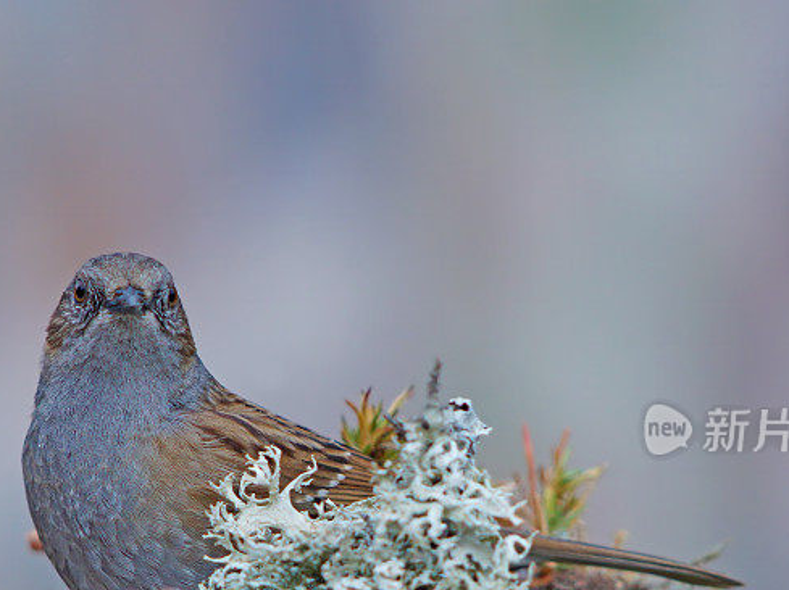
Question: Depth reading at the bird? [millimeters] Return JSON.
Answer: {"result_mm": 349}

